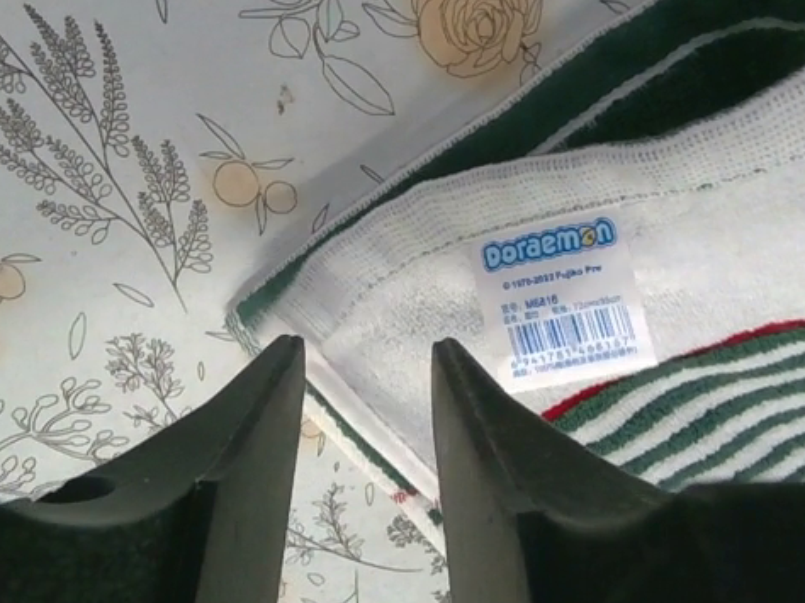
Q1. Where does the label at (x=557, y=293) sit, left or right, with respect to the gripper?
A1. right

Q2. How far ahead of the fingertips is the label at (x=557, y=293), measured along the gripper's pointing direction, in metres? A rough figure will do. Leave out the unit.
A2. 0.02

